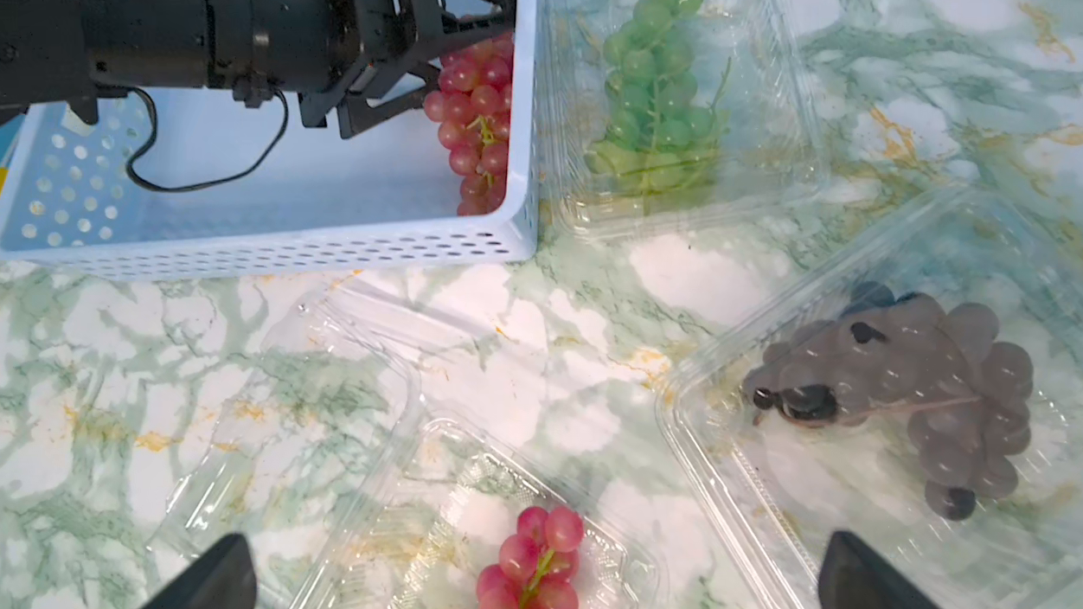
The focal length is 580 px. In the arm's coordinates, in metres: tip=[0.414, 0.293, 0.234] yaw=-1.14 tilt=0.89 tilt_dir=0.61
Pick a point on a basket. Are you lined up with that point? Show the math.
Basket: at (342, 201)
Going straight down, the gripper lands at: (615, 526)
Gap right in the picture ≈ -0.173 m
Gap up in the picture ≈ 0.185 m
Picture right, in the arm's axes = (cos(yaw), sin(yaw)) = (cos(-1.14), sin(-1.14)) = (0.418, -0.909)
Picture up, in the arm's axes = (-sin(yaw), cos(yaw)) = (0.909, 0.418)
Move = gap right × picture right + gap up × picture up = -0.173 × (0.418, -0.909) + 0.185 × (0.909, 0.418) = (0.096, 0.235) m
Goal = tip + move = (0.414, 0.293) + (0.096, 0.235) = (0.510, 0.528) m
Distance to move = √(0.096² + 0.235²) = 0.254 m
Lined up (within 0.02 m)? 0.254 ≥ 0.02, so no
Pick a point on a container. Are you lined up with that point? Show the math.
Container: at (1073, 446)
Going straight down, the gripper lands at: (615, 526)
Gap right in the picture ≈ 0.206 m
Gap up in the picture ≈ 0.033 m
Picture right, in the arm's axes = (cos(yaw), sin(yaw)) = (cos(-1.14), sin(-1.14)) = (0.418, -0.909)
Picture up, in the arm's axes = (-sin(yaw), cos(yaw)) = (0.909, 0.418)
Move = gap right × picture right + gap up × picture up = 0.206 × (0.418, -0.909) + 0.033 × (0.909, 0.418) = (0.116, -0.173) m
Goal = tip + move = (0.414, 0.293) + (0.116, -0.173) = (0.530, 0.120) m
Distance to move = √(0.116² + (-0.173)²) = 0.208 m
Lined up (within 0.02 m)? 0.208 ≥ 0.02, so no
